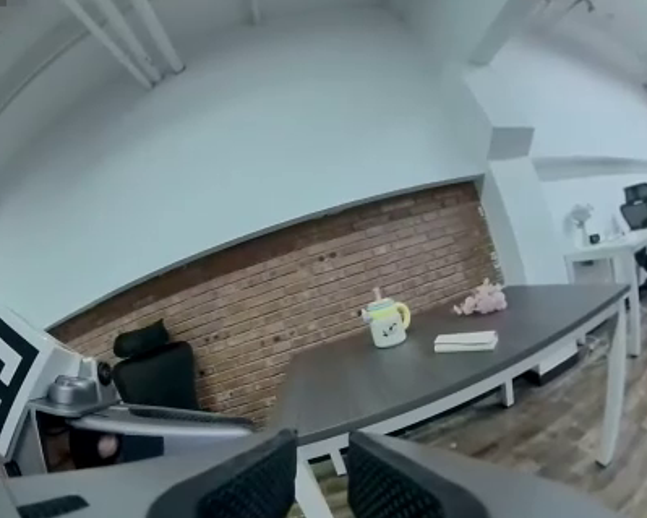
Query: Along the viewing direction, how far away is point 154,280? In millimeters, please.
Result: 1329 millimeters.
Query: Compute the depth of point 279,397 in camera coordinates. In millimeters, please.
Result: 637 millimeters.
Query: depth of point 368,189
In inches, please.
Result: 52.7 inches.
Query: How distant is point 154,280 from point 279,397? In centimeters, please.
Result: 117.9 centimeters.
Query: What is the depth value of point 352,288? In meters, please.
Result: 1.377 meters.
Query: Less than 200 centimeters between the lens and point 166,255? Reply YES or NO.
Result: YES.
